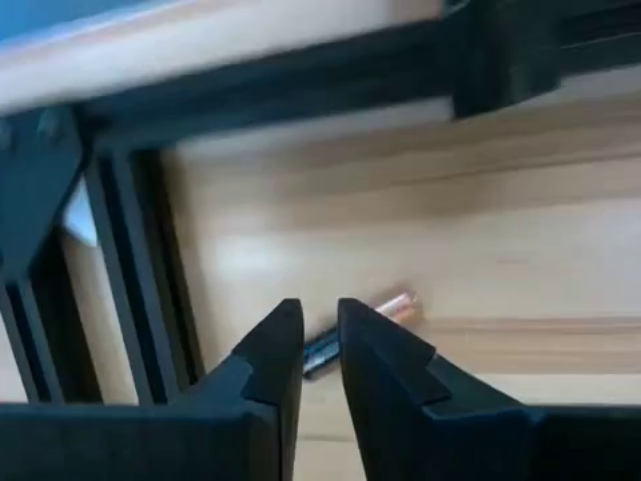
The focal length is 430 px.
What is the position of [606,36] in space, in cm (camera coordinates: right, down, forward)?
(7.2, -5.1, 11.4)

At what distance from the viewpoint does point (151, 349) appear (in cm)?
16.2

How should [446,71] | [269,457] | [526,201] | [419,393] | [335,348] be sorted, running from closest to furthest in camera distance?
1. [269,457]
2. [419,393]
3. [446,71]
4. [526,201]
5. [335,348]

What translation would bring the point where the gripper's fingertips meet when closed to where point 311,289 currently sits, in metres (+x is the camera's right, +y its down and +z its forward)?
(-0.005, -0.002, 0.051)

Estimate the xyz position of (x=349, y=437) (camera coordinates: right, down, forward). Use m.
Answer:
(0.011, 0.079, 0.173)

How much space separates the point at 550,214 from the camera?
141 millimetres

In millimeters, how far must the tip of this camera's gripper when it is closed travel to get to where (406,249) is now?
53

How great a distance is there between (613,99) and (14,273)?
0.21m

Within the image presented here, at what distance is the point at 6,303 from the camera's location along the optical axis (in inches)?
6.42

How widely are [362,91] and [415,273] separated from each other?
64mm

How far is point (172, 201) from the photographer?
0.16 meters

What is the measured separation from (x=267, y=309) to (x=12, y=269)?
98 millimetres

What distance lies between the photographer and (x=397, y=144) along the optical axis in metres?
0.14

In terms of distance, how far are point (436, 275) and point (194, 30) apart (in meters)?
0.12

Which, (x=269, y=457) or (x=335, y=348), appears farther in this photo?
(x=335, y=348)

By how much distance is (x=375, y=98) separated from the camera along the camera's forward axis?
0.12m

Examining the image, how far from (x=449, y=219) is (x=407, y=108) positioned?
3.9cm

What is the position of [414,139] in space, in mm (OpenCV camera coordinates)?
(30, -33, 143)

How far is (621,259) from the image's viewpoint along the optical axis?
0.460ft

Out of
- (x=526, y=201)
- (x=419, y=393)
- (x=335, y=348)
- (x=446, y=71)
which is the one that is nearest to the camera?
(x=419, y=393)

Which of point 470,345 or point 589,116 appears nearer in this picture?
point 589,116

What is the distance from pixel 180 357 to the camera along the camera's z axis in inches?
6.41

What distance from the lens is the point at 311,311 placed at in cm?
16.3

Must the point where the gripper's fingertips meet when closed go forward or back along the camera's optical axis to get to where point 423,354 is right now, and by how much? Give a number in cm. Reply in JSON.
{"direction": "back", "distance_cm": 3.4}

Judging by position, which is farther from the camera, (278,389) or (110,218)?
(110,218)

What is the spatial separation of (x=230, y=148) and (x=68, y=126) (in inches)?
2.14

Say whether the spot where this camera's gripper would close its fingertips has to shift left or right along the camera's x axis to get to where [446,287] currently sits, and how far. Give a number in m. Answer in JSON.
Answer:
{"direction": "right", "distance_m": 0.042}
